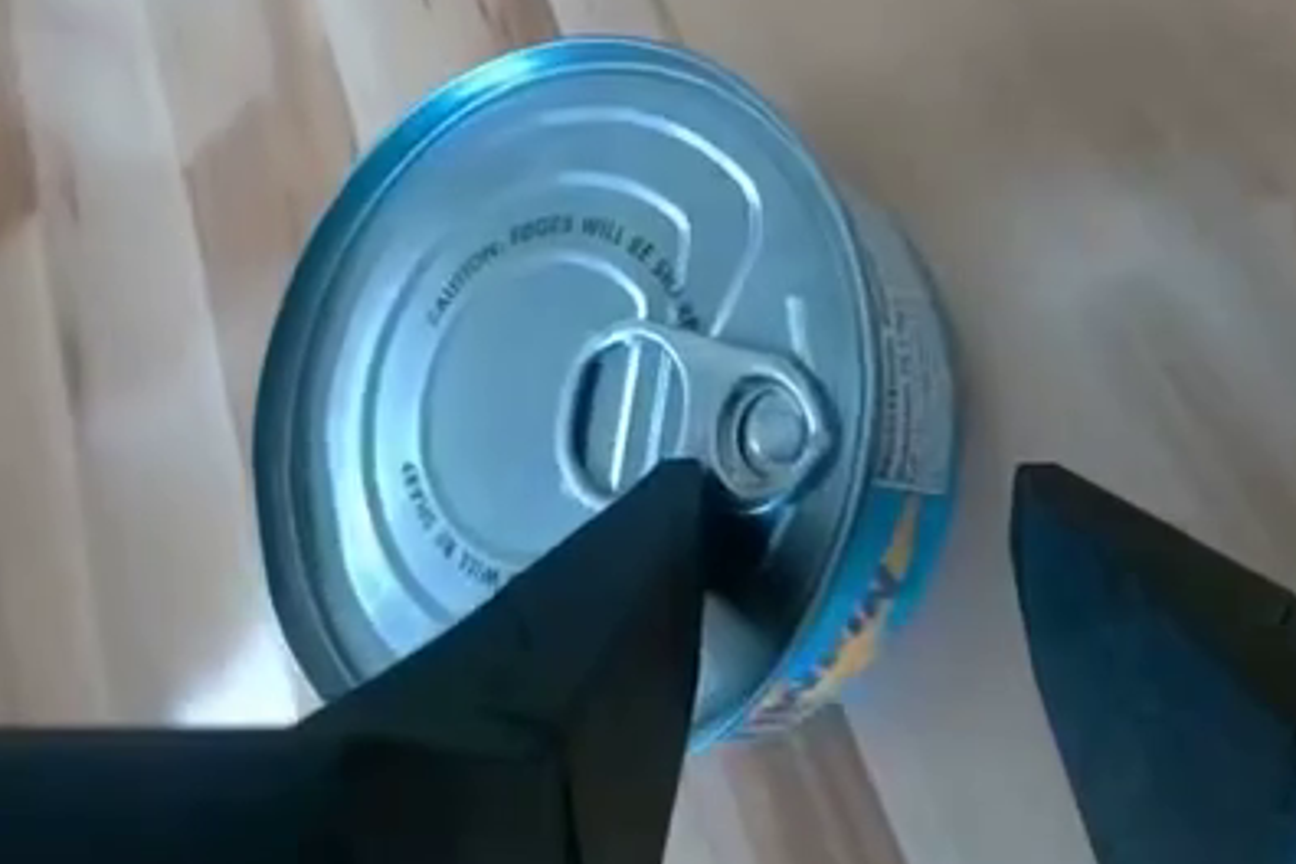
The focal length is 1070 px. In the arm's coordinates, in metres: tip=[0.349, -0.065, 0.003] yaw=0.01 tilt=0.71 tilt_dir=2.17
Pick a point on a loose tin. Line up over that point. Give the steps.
Loose tin: at (597, 391)
Spot straight below the gripper: (873, 519)
Error right in the picture ≈ -0.028 m
Error up in the picture ≈ 0.013 m
Picture right, in the arm's axes = (cos(yaw), sin(yaw)) = (cos(0.01), sin(0.01)) = (1.000, 0.010)
Picture up, in the arm's axes = (-sin(yaw), cos(yaw)) = (-0.010, 1.000)
Move = error right × picture right + error up × picture up = -0.028 × (1.000, 0.010) + 0.013 × (-0.010, 1.000) = (-0.028, 0.013) m
Goal = tip + move = (0.349, -0.065) + (-0.028, 0.013) = (0.321, -0.052) m
Length of the move = √((-0.028)² + 0.013²) = 0.031 m
Lined up already (within 0.02 m)? 0.031 ≥ 0.02, so no
